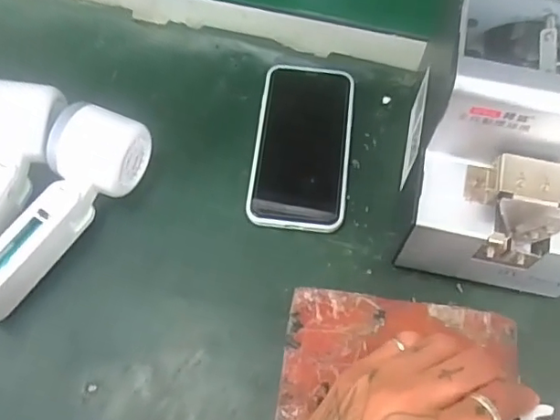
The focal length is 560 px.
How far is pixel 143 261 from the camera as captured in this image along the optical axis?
1.348 feet

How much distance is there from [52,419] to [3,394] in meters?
0.04

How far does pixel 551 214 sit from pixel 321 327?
156 millimetres

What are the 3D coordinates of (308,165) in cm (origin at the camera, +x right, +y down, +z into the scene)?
(2.2, -3.5, 43.9)

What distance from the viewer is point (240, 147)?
17.75 inches

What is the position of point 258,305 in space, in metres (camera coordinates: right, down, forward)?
(-0.015, 0.068, 0.403)

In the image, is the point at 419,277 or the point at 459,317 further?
the point at 419,277

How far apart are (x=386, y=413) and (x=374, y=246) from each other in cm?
18.0

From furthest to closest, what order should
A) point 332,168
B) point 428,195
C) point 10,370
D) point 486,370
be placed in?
point 332,168 > point 10,370 > point 428,195 > point 486,370

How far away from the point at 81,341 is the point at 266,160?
18.6cm

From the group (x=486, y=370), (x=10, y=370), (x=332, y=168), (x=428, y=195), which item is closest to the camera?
(x=486, y=370)

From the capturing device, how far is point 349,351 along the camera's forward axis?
13.74 inches

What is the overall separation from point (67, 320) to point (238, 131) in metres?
0.19

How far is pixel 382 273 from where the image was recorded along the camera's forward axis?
0.41 meters

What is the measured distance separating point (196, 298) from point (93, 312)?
2.78 inches

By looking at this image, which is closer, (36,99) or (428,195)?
(428,195)

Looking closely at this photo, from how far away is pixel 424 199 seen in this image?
0.35 m

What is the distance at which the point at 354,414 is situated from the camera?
269 mm

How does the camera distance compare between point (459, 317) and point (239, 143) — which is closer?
point (459, 317)

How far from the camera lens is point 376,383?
0.901ft

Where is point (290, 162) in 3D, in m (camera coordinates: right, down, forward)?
(0.009, -0.037, 0.440)

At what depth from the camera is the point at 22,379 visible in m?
0.38

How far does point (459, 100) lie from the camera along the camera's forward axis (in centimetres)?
31.7
